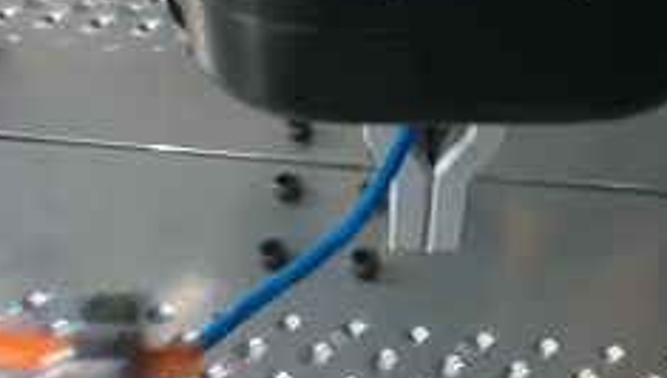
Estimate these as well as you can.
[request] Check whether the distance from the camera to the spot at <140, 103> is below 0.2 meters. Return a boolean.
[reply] False
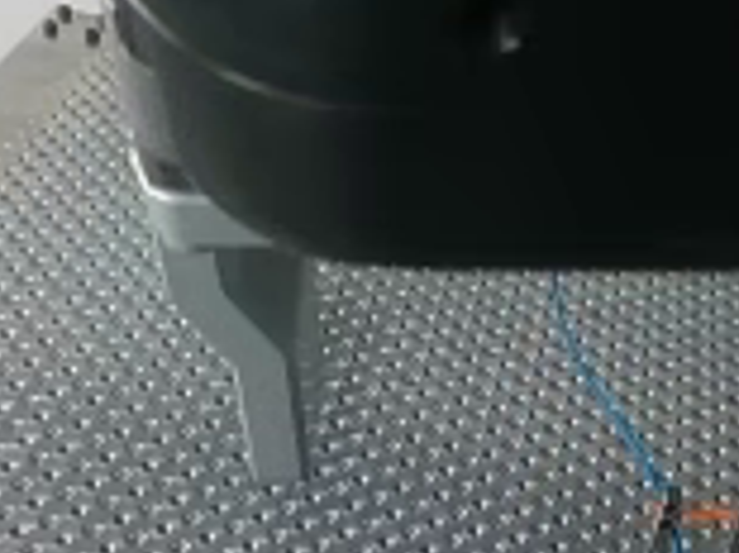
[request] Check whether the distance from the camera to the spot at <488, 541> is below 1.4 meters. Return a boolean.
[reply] True
